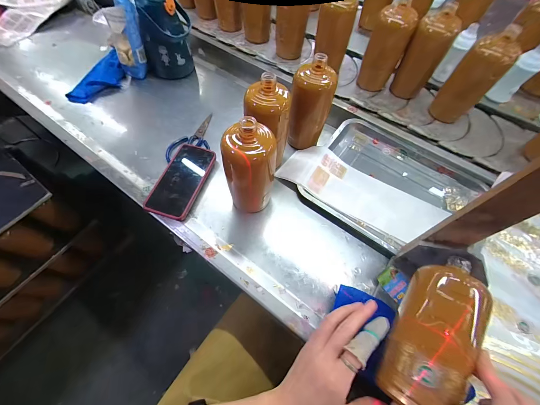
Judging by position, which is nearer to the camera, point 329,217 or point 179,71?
point 329,217

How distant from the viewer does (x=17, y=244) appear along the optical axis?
2.224 ft

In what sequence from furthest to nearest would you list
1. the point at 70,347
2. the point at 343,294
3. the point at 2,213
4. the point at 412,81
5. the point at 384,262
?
the point at 70,347
the point at 2,213
the point at 412,81
the point at 384,262
the point at 343,294

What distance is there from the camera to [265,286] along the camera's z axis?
0.396m

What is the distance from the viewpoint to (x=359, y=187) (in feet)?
1.638

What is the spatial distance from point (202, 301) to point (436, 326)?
97.9 centimetres

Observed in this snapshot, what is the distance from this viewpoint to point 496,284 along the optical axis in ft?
1.497

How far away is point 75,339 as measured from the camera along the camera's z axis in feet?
2.948

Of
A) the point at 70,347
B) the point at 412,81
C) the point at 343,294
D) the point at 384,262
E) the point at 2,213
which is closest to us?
the point at 343,294

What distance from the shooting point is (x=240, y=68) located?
2.381ft

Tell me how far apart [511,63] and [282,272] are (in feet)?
1.889

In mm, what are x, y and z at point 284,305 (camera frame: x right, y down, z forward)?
(24, 167, 384)

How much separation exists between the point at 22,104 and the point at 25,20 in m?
0.423

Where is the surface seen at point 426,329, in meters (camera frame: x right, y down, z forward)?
(0.176, 0.142, 0.265)

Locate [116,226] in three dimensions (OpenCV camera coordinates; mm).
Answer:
(-631, 99, 973)

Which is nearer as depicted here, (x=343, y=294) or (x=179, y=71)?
(x=343, y=294)

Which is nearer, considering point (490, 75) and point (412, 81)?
point (490, 75)

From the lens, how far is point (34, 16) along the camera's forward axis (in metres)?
0.781

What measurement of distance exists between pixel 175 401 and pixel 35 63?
0.951 m

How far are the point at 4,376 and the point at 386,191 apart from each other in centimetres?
136.4

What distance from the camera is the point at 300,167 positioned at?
500mm

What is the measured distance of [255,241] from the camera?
442 millimetres

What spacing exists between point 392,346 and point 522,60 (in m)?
0.738
